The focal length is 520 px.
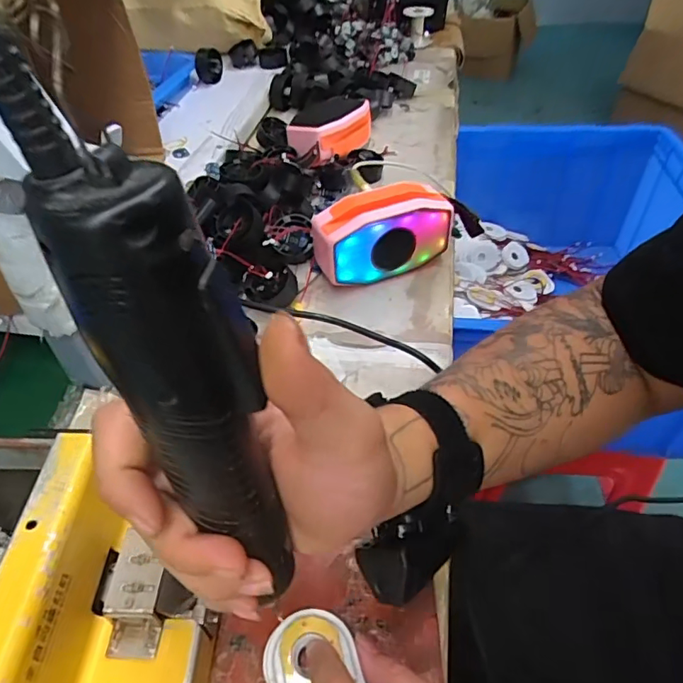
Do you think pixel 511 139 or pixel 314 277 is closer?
pixel 314 277

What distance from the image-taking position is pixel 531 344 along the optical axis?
0.32m

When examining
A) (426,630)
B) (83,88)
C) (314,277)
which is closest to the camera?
(426,630)

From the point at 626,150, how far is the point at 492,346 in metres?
0.75

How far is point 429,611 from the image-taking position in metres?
0.31

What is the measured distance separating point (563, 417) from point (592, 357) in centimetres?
4.4

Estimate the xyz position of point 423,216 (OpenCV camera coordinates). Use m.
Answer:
(0.085, -0.129, 0.542)

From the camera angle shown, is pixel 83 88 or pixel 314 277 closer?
pixel 314 277

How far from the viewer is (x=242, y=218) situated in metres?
0.56

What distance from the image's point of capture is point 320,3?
3.492ft

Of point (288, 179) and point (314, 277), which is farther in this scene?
point (288, 179)

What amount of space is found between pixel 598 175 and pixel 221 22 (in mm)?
716

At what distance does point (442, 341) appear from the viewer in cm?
51.6

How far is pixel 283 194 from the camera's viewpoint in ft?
2.17

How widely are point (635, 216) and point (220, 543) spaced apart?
1019 millimetres

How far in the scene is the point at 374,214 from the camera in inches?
20.69

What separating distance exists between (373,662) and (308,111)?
765mm

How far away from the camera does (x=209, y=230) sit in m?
0.57

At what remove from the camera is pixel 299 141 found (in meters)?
0.74

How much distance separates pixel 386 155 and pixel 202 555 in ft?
2.33

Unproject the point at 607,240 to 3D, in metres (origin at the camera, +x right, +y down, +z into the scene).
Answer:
(0.507, -0.192, 1.003)

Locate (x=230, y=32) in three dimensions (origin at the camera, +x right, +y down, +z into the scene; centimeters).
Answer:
(-20.2, -56.1, 96.1)

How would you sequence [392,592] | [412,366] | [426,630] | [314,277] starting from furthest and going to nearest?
[314,277] > [412,366] > [426,630] > [392,592]
